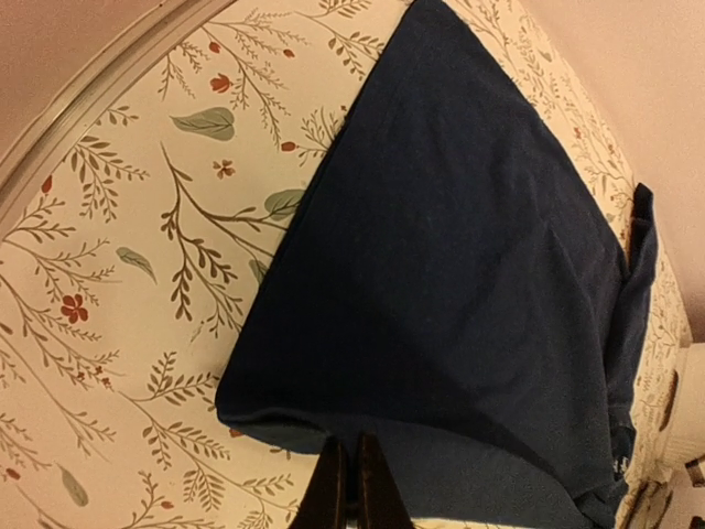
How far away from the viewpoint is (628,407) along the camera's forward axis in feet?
1.058

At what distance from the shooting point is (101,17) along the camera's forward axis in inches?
5.39

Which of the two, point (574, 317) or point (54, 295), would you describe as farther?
point (574, 317)

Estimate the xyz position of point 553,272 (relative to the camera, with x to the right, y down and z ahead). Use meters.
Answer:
(0.172, 0.011, 0.285)

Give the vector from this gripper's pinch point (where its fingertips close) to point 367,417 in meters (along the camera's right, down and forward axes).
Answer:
(0.010, 0.040, 0.111)

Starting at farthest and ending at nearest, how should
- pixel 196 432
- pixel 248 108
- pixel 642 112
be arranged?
pixel 642 112, pixel 248 108, pixel 196 432

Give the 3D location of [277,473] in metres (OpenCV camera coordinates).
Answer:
(-0.040, 0.117, 0.181)

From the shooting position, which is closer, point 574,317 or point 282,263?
point 282,263

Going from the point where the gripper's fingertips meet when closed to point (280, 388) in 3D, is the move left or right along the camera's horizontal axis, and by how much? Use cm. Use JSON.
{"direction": "left", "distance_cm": 3.6}

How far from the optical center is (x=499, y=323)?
0.256m

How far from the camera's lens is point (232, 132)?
18.4cm

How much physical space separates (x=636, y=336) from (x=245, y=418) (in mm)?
419

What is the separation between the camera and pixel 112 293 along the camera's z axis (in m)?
0.153

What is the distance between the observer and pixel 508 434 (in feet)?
0.850

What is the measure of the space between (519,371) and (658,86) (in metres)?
0.387

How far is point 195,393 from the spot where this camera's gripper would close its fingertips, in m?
0.107

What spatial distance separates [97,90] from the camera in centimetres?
15.1

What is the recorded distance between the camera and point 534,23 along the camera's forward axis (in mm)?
331

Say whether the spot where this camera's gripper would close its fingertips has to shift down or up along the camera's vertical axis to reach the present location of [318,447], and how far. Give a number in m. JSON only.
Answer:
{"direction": "down", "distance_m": 0.052}

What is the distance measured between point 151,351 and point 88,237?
62 millimetres

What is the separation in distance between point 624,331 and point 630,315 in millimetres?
21

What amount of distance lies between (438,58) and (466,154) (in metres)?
0.078

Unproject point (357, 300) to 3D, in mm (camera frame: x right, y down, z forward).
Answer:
(4, 22, 207)

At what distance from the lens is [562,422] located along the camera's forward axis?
0.286 m

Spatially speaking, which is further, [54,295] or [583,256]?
[583,256]

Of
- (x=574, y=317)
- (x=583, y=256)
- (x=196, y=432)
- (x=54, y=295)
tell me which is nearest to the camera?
(x=54, y=295)

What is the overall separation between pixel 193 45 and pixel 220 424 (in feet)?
0.672
